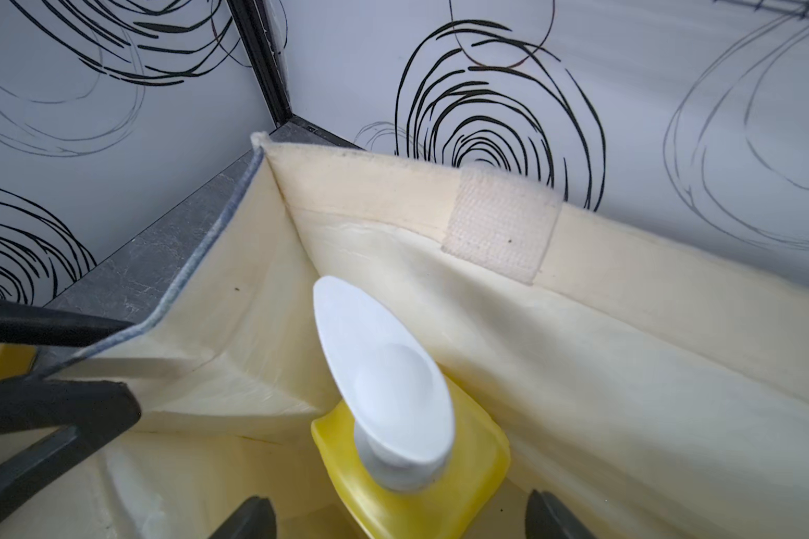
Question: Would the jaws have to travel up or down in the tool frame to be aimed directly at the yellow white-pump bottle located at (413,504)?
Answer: Down.

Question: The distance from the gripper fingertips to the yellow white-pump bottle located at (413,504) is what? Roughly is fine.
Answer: Approx. 4 centimetres.

